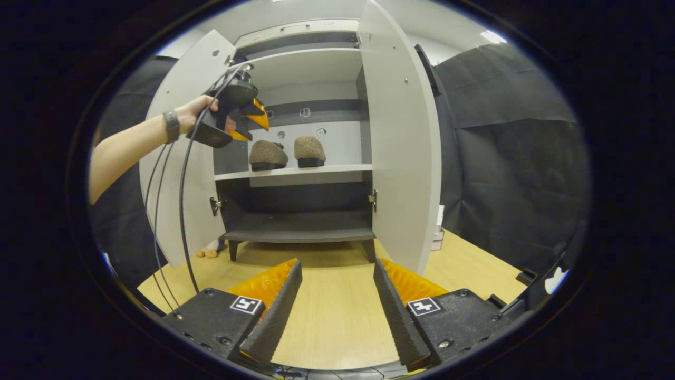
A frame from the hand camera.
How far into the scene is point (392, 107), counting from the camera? 24.0 centimetres
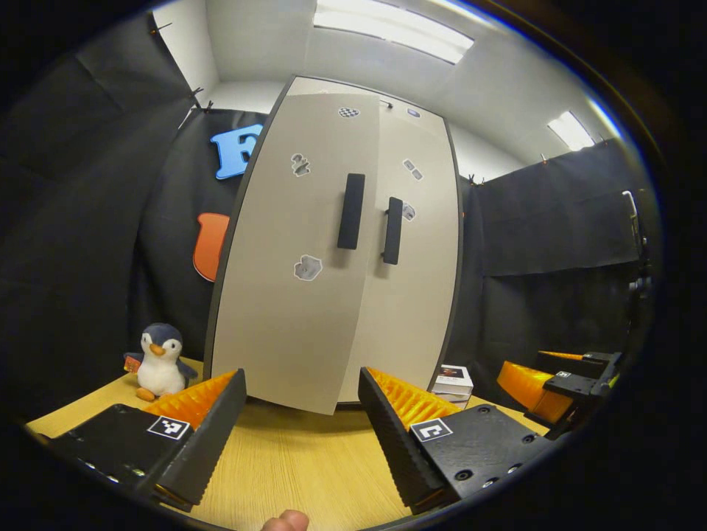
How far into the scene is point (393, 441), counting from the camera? 7.4 centimetres
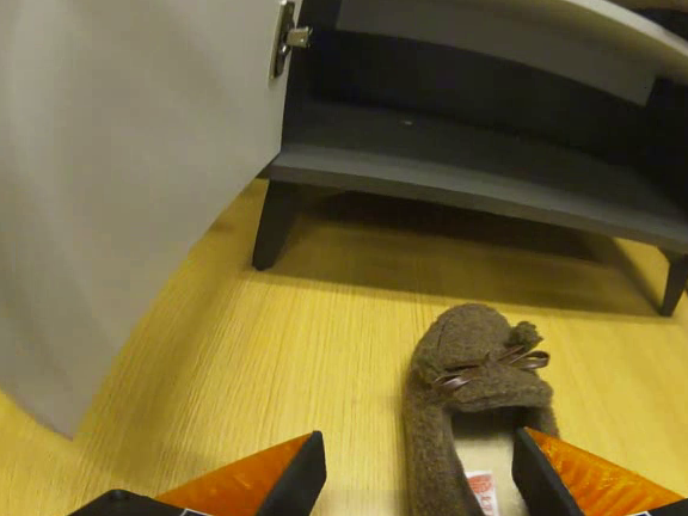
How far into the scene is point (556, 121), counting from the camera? 48.5 centimetres
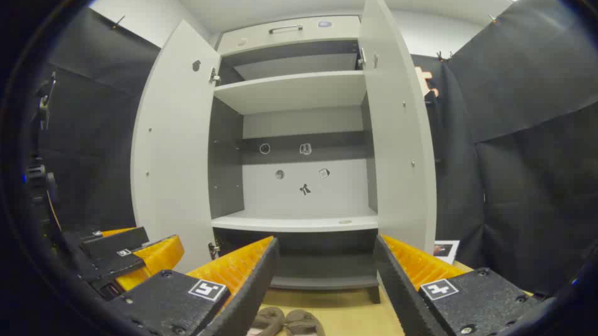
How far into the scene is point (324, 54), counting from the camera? 60.8 centimetres
